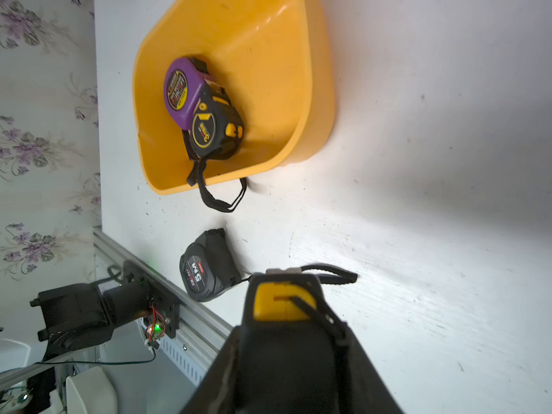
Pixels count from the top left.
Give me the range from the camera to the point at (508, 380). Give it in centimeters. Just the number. 14.6
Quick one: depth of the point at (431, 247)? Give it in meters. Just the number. 0.166
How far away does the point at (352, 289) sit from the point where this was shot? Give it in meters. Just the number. 0.207
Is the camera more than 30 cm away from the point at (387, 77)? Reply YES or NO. NO
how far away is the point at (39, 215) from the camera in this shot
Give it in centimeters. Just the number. 55.1
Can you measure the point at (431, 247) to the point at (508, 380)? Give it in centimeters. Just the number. 9.0
